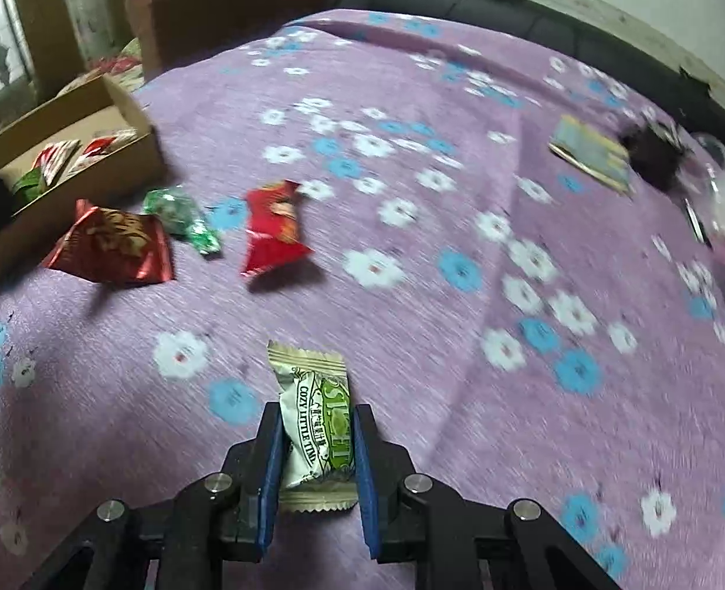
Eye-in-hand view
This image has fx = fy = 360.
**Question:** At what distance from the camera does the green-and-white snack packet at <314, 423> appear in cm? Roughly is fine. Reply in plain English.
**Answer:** In camera coordinates, the green-and-white snack packet at <314, 423> has a depth of 10 cm.

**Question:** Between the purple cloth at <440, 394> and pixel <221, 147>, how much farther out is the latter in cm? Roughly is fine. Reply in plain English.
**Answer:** Relative to the camera, pixel <221, 147> is deeper than the purple cloth at <440, 394> by 9 cm.

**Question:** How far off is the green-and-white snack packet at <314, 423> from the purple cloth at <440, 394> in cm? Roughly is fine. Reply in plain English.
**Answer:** The distance separating the purple cloth at <440, 394> and the green-and-white snack packet at <314, 423> is roughly 6 cm.

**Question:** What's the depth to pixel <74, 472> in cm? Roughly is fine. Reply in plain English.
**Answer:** From the viewpoint of this photo, pixel <74, 472> is 10 cm away.

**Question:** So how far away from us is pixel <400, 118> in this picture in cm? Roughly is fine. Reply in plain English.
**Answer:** Along the camera's viewing axis, pixel <400, 118> is 27 cm out.

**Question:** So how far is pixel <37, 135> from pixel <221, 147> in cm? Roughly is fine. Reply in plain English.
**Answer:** The distance separating pixel <37, 135> and pixel <221, 147> is roughly 24 cm.

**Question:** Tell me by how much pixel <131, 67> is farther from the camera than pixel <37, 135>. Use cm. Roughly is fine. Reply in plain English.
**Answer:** Pixel <131, 67> sits deeper in the scene than pixel <37, 135>, by 128 cm.

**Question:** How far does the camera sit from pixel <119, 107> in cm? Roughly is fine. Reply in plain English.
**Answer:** In camera coordinates, pixel <119, 107> has a depth of 25 cm.

